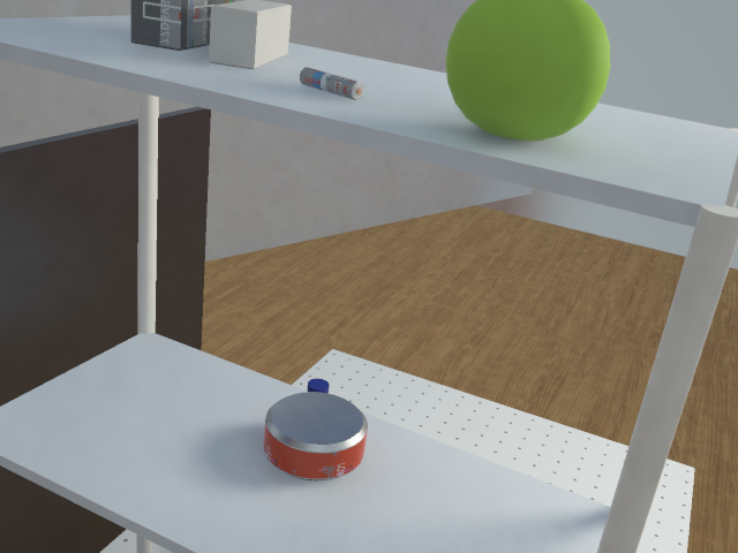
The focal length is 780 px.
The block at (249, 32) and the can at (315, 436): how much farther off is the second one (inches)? 5.3 inches behind.
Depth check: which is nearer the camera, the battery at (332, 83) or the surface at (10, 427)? It looks like the battery at (332, 83) is nearer.
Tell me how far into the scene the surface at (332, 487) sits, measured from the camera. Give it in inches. Approximately 24.4 inches.
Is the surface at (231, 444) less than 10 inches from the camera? no
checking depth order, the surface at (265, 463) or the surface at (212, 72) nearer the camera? the surface at (212, 72)
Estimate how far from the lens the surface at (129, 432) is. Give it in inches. Approximately 25.7 inches.
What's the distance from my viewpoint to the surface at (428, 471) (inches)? Estimated at 25.7 inches.
